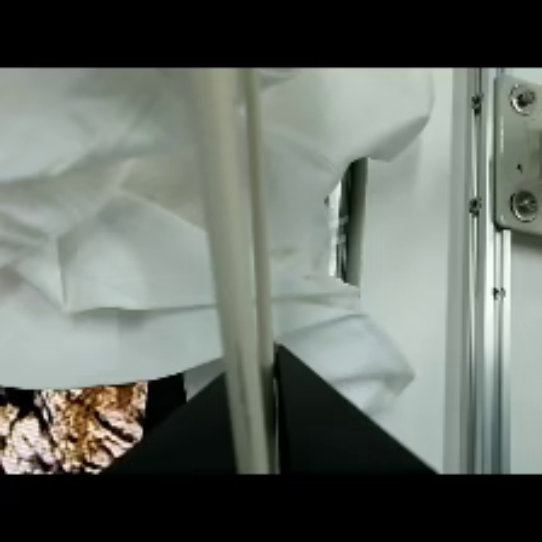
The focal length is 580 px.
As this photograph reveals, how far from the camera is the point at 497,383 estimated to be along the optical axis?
335 mm

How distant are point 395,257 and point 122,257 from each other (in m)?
0.156

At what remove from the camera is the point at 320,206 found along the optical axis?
26.4 centimetres

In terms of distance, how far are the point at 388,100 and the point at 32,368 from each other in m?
0.203

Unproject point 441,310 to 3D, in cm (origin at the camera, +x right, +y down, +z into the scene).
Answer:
(10.8, 1.7, 33.4)

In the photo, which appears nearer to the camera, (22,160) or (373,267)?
(22,160)

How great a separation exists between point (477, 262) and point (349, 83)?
0.455 feet

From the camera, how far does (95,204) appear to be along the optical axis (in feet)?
0.805

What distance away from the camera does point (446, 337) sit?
1.091ft

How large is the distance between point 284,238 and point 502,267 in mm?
156

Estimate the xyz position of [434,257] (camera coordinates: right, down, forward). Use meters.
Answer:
(0.105, -0.014, 0.337)

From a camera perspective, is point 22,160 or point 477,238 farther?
point 477,238

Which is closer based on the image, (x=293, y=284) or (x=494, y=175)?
(x=293, y=284)

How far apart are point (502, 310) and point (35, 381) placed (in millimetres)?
256

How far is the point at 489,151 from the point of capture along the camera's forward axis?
349mm

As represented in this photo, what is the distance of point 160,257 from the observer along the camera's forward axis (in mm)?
253

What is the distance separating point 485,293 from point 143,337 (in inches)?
7.78

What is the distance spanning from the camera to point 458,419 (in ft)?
1.075

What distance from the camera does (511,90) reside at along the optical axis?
0.358 metres

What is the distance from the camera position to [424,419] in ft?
1.051

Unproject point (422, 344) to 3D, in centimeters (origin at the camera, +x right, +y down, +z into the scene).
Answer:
(9.5, 3.6, 32.6)
